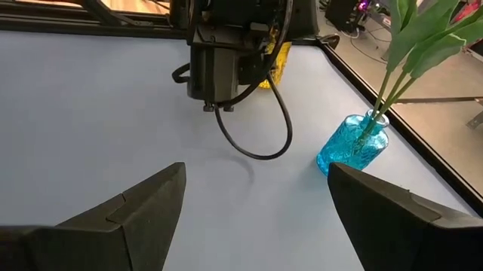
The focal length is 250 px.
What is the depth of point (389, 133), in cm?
47.6
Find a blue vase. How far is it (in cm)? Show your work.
Position in the image: (355, 146)
Edges: (324, 174), (384, 115)
Size in pixels = √((384 − 324)² + (174 − 115)²) = 84 px
True size ≈ 11.3 cm
Distance from the camera = focal length × true size / size in pixels = 250 × 11.3 / 84 = 33.6 cm
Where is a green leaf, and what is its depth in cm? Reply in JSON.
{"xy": [428, 23], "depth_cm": 18.1}
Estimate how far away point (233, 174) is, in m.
0.33
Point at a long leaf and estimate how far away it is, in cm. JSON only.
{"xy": [425, 44], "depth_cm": 18.8}
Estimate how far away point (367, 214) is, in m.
0.08
